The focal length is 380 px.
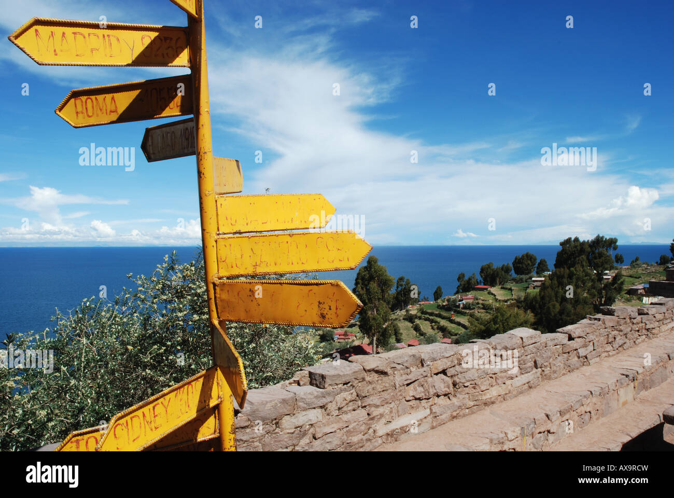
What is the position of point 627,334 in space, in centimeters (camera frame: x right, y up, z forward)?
(652, -192, 862)

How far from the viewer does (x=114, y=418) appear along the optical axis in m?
1.96

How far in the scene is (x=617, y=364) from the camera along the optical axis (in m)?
7.61

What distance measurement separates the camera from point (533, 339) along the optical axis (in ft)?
21.7

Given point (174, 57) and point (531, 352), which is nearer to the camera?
point (174, 57)

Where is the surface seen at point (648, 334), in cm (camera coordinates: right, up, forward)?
(751, -207, 924)

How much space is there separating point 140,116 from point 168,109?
19 centimetres

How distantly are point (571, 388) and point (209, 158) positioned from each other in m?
6.92

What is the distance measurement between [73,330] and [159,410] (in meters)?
7.96

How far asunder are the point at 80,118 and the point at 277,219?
1445 millimetres

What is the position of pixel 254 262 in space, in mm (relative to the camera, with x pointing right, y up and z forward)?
(-490, -81, 2273)

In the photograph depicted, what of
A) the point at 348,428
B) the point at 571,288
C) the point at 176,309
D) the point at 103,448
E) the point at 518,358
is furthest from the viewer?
the point at 571,288

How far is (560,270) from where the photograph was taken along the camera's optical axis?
33000mm

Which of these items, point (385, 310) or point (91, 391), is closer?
point (91, 391)

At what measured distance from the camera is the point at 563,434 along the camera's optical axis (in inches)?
228

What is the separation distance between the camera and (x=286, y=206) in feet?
7.77

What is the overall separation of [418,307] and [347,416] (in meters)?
47.5

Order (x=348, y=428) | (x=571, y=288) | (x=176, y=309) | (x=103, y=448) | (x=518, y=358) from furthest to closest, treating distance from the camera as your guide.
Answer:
(x=571, y=288) → (x=176, y=309) → (x=518, y=358) → (x=348, y=428) → (x=103, y=448)

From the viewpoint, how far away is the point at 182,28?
7.41 feet

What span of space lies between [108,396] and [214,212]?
7417 mm

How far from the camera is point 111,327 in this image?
8.52 metres

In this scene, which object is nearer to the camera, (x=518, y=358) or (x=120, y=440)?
(x=120, y=440)

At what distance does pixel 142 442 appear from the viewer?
209cm
